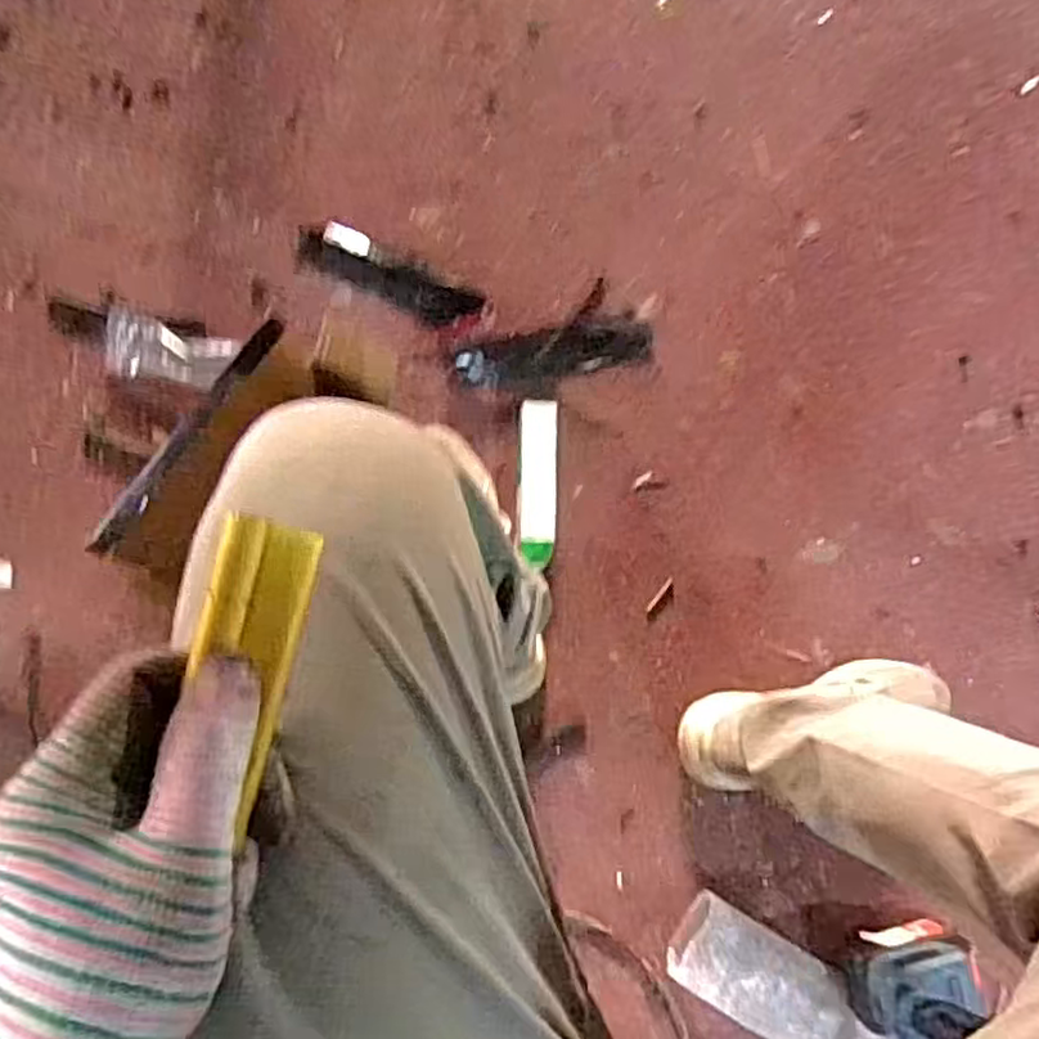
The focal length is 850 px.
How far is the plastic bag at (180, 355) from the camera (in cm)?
87.0
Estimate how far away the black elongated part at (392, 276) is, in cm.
90.7
